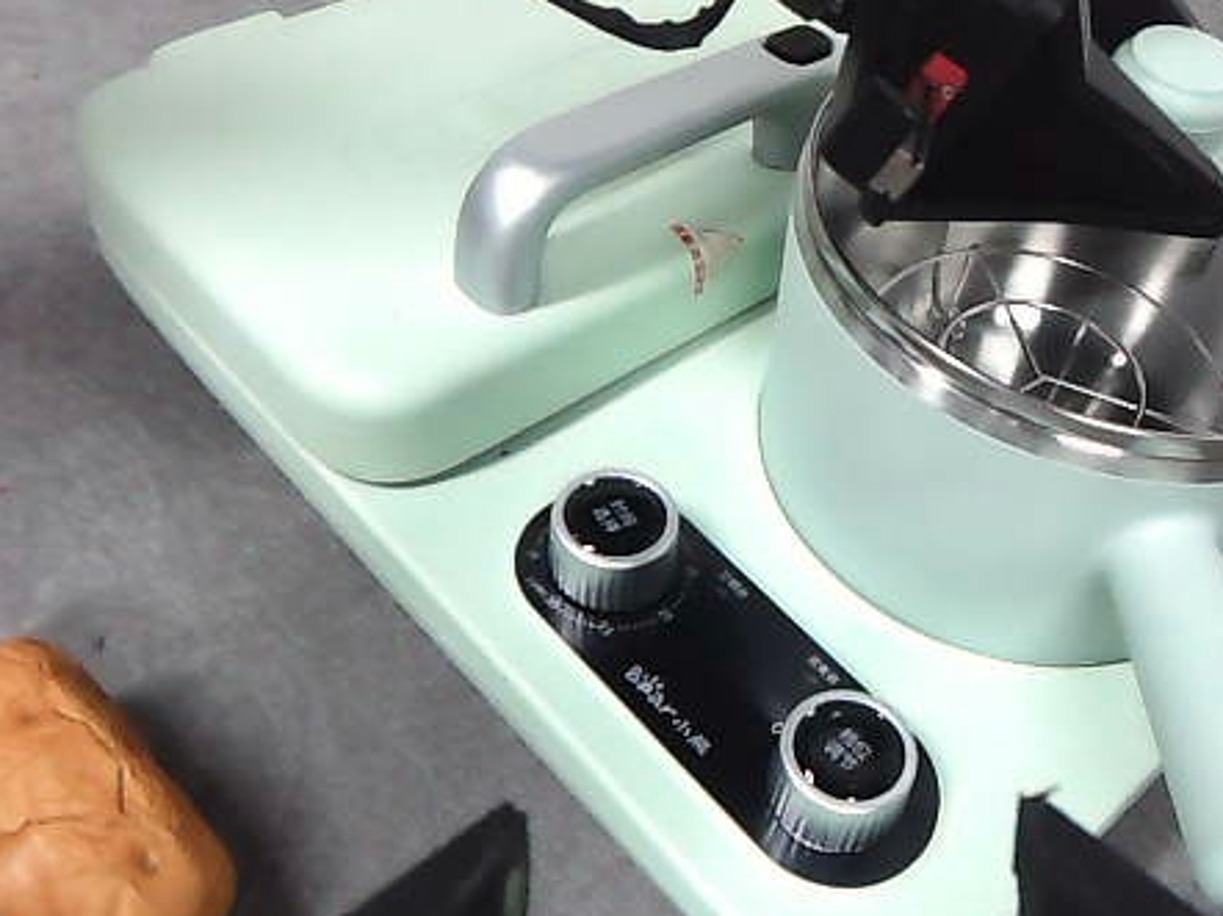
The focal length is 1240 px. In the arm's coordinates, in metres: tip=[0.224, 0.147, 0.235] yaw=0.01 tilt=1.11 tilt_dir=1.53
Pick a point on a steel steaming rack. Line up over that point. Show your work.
Steel steaming rack: pixel (1055, 344)
Going straight down, the gripper lands: below the picture
Offset right in the picture ≈ 0.098 m
Offset up in the picture ≈ 0.233 m
Picture right, in the arm's axes = (cos(yaw), sin(yaw)) = (cos(0.01), sin(0.01)) = (1.000, 0.010)
Picture up, in the arm's axes = (-sin(yaw), cos(yaw)) = (-0.010, 1.000)
Move = offset right × picture right + offset up × picture up = 0.098 × (1.000, 0.010) + 0.233 × (-0.010, 1.000) = (0.096, 0.234) m
Goal = tip + move = (0.224, 0.147) + (0.096, 0.234) = (0.320, 0.381) m
Length of the move = √(0.096² + 0.234²) = 0.253 m
Lined up before the move (within 0.02 m)? 0.253 ≥ 0.02, so no
